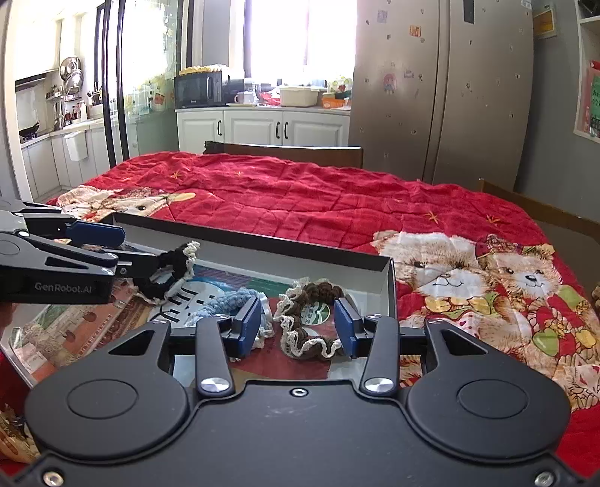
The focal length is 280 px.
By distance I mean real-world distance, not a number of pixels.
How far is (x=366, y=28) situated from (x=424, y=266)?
1.216 metres

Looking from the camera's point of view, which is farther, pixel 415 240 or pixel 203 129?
pixel 203 129

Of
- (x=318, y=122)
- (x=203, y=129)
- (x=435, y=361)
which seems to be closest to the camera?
(x=435, y=361)

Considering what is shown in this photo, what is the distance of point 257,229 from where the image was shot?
1.121 ft

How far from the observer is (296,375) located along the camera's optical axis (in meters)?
0.165

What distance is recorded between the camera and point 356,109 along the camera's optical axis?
1.197 metres

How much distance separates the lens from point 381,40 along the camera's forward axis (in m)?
0.995

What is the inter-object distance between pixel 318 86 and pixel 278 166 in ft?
5.172

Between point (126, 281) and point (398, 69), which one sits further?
point (398, 69)

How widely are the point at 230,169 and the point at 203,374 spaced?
1.638 feet

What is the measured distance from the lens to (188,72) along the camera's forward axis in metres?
1.709

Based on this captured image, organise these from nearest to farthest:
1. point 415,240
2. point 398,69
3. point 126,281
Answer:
point 126,281, point 415,240, point 398,69

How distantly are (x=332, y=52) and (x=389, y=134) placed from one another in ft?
3.486

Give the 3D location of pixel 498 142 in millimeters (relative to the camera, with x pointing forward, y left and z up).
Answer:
(1027, -955, 449)

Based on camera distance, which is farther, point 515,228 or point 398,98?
point 398,98

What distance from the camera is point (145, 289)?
0.682 feet

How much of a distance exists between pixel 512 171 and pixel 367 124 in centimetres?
77.7

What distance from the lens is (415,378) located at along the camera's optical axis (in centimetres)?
16.1

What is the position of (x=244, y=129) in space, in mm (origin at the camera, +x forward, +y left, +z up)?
(1778, 365, 722)

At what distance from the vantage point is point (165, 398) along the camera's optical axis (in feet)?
0.153

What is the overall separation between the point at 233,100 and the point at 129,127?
805 millimetres

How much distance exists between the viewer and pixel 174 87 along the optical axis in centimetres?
181.2

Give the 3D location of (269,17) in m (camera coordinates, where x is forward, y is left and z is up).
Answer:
(1.743, 0.239, 1.769)
